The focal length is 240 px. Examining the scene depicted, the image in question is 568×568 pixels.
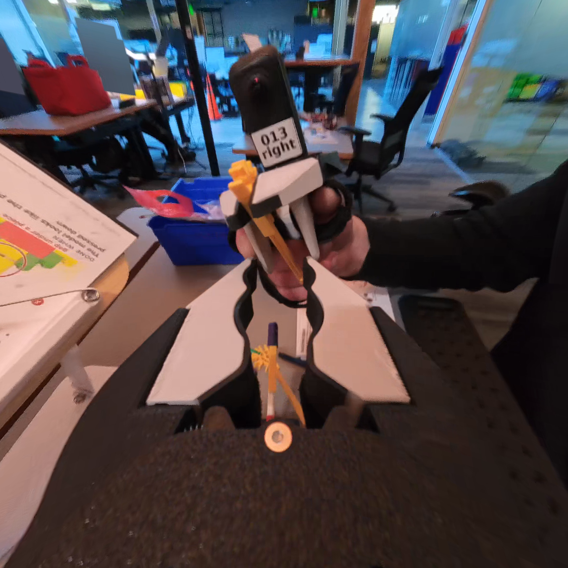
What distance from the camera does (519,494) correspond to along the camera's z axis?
0.221 meters

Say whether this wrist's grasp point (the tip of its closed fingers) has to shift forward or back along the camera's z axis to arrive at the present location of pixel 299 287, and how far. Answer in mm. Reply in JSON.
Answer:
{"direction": "forward", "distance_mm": 60}

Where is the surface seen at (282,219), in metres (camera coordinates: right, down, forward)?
(-0.001, -0.045, 0.167)

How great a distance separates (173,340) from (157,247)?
1.757 ft

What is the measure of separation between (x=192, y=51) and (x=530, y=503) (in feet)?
5.446

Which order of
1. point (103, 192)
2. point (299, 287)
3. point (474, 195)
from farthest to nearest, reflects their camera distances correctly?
point (103, 192) → point (474, 195) → point (299, 287)

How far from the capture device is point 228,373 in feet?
0.225

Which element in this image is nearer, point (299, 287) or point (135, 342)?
point (299, 287)

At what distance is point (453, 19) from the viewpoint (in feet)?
10.724

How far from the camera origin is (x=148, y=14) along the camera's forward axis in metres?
4.100

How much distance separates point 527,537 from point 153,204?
610 mm

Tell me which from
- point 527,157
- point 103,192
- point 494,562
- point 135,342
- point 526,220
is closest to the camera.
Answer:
point 494,562

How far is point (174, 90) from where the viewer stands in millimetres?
2947

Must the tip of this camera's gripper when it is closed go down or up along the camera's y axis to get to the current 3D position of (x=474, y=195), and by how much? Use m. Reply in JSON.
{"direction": "up", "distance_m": 0.165}

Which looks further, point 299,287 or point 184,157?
point 184,157

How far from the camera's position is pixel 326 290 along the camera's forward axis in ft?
0.341

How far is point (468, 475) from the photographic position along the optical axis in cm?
4.9

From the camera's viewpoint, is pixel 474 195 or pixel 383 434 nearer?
pixel 383 434

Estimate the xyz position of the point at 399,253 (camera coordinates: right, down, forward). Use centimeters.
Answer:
(15.1, -4.0, 31.2)

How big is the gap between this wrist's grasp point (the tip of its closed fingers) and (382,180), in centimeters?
296.9

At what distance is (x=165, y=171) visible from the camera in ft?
9.787

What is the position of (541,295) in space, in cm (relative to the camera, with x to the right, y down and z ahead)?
(32.1, 1.4, 29.8)

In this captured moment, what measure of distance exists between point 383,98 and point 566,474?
5892mm

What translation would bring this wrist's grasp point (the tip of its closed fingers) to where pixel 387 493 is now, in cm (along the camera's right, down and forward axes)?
(1.9, 5.3, -10.8)

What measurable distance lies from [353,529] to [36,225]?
0.945ft

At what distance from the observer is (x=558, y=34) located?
6.257ft

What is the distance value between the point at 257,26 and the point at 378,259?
646.6 centimetres
